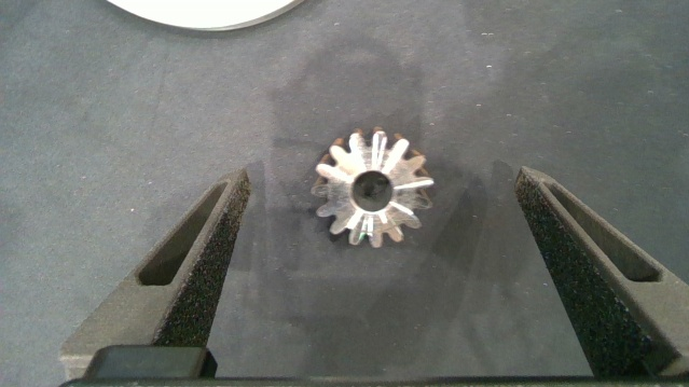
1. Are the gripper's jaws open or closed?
Open
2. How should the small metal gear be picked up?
Grip it gently by opposite sides, keeping it level.
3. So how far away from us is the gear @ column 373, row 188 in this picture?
127 mm
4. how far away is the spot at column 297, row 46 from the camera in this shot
138 mm
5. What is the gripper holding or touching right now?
The gripper isn't holding or touching any object.
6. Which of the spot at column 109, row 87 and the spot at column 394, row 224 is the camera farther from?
the spot at column 109, row 87
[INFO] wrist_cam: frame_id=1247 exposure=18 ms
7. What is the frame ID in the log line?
1247
